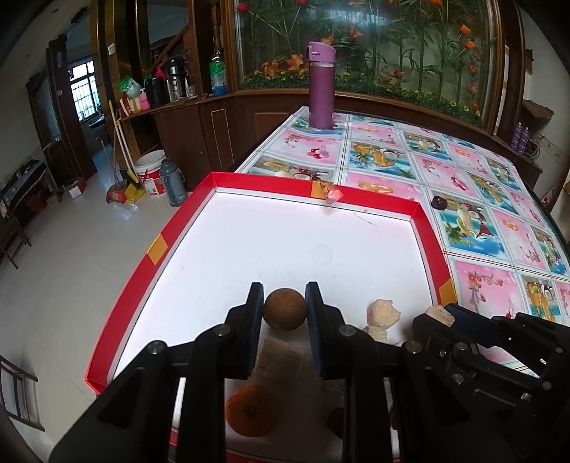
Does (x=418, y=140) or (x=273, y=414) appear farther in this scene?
(x=418, y=140)

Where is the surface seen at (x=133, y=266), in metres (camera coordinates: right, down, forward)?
(-0.916, 0.194, 1.116)

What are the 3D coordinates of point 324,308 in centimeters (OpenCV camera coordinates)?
(1.9, 3.3, 9.4)

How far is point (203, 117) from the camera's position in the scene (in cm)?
120.0

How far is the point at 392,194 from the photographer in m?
0.28

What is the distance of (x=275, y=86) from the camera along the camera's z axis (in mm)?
1138

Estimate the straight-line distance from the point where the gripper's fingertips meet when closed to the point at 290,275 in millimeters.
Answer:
54

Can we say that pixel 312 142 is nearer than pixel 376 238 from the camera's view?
No

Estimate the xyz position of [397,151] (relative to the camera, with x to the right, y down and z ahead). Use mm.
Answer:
(242, -175, 395)

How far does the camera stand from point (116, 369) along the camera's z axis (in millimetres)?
109

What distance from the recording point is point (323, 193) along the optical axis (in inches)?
9.47

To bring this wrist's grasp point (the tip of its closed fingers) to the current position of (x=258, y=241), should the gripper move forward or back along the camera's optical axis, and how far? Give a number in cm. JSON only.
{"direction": "forward", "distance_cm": 8.1}

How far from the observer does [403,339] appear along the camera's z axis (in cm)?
13.8

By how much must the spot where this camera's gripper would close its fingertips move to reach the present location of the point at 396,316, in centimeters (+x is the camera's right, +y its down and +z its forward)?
(8.5, 2.6, 0.9)

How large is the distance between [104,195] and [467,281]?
8.941 ft

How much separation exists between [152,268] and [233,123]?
4.635ft

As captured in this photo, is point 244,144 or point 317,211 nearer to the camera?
point 317,211

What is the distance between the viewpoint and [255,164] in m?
0.33

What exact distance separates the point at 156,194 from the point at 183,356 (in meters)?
1.89

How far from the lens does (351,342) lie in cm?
7.0

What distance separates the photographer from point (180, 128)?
4.144ft

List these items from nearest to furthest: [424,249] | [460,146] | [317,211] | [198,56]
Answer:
[424,249], [317,211], [460,146], [198,56]

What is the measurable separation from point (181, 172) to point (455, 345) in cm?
178.2

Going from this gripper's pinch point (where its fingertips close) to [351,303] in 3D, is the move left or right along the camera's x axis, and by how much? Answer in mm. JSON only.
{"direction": "right", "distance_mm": 55}

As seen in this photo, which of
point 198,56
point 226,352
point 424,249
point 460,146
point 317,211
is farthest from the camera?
point 198,56

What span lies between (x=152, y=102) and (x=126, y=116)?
1.168 ft

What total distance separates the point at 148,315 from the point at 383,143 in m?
0.52
